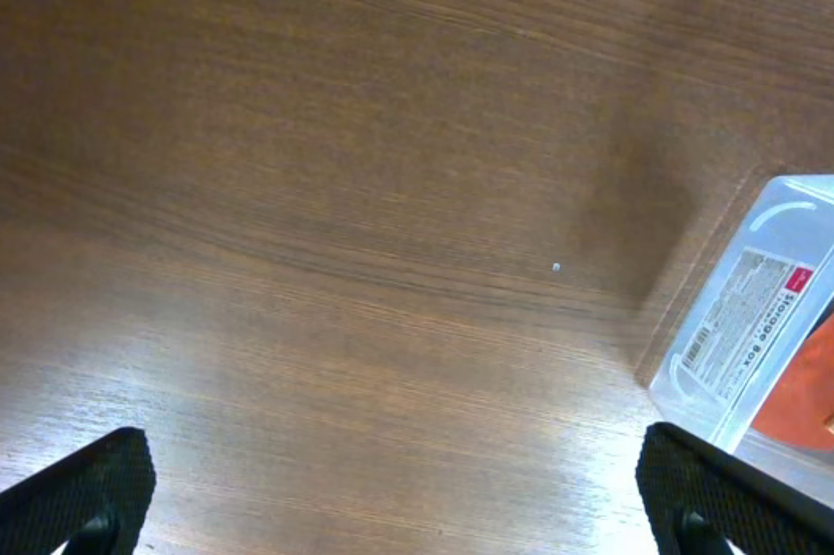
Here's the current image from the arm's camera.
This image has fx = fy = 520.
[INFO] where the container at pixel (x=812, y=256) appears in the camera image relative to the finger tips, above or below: above
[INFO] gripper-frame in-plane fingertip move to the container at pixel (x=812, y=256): right: 199mm and down: 29mm
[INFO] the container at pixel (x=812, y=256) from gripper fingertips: 253mm
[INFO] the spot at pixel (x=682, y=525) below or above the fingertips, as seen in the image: below
